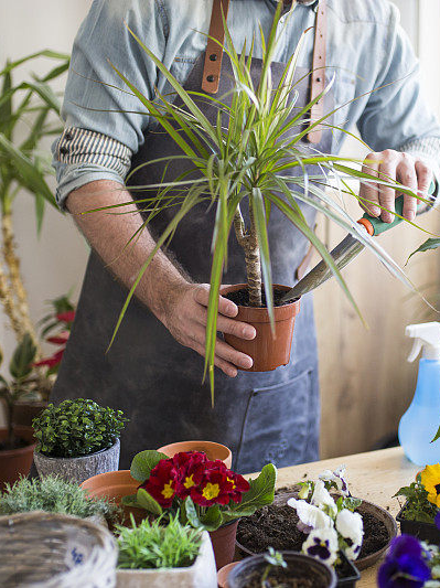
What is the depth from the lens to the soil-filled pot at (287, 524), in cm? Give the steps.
Edge pixels: (240, 521), (391, 538)
Physical span across the line of sight: about 20.5 cm
Apparent span = sqrt((391 - 240)^2 + (538 - 521)^2) = 152 px
Focal length: about 670 px
Depth = focal length * physical span / apparent span = 670 * 20.5 / 152 = 90.4 cm
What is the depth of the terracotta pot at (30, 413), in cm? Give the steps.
Edge pixels: (12, 407), (46, 407)
Physical span across the line of sight: about 10.6 cm
Apparent span = 46 - 12 = 34 px
Depth = focal length * physical span / apparent span = 670 * 10.6 / 34 = 208.9 cm
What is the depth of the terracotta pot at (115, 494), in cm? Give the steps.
Edge pixels: (94, 476), (144, 517)
Physical span across the line of sight: about 8.8 cm
Apparent span = sqrt((144 - 94)^2 + (517 - 476)^2) = 65 px
Depth = focal length * physical span / apparent span = 670 * 8.8 / 65 = 90.7 cm
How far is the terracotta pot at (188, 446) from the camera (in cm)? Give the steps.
Edge pixels: (157, 449), (231, 462)
Physical span across the line of sight: about 11.0 cm
Apparent span = sqrt((231 - 157)^2 + (462 - 449)^2) = 75 px
Depth = focal length * physical span / apparent span = 670 * 11.0 / 75 = 98.3 cm
